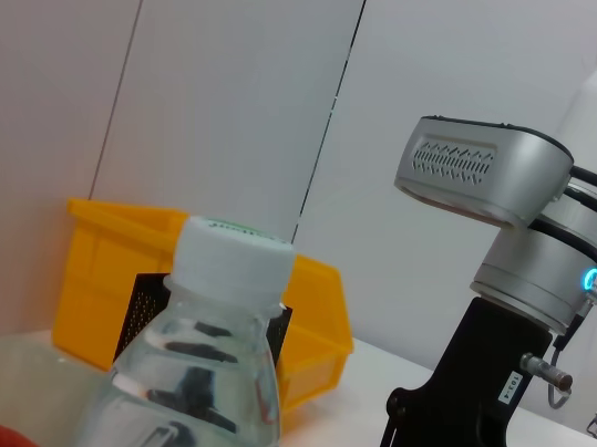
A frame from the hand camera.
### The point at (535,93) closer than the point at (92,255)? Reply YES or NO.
NO

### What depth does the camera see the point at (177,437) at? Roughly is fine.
approx. 16 centimeters

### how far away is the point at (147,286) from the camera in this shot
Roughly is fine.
approx. 40 centimeters

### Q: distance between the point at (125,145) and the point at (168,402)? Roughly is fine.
approx. 46 centimeters

